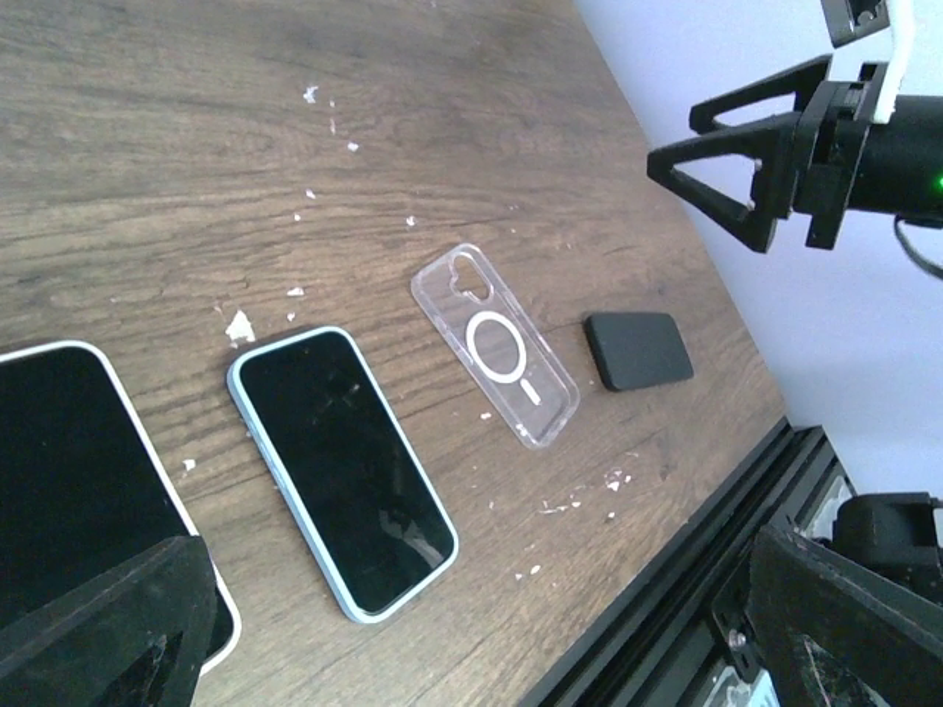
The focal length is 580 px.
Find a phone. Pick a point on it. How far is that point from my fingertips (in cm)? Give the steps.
Where the fingertips would meet: pixel (481, 568), depth ≈ 9.5 cm
Phone: pixel (342, 469), depth ≈ 30.4 cm
Ahead = object depth - fingertip depth = 30.4 - 9.5 = 20.9 cm
Right of the fingertips ≈ -7.2 cm
Down from the fingertips ≈ 2.4 cm
Total distance = sqrt(ahead^2 + right^2 + down^2) = sqrt(20.9^2 + (-7.2)^2 + 2.4^2) = 22.2 cm
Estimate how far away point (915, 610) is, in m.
0.066
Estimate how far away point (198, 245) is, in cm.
31.2
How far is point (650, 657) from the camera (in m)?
0.406
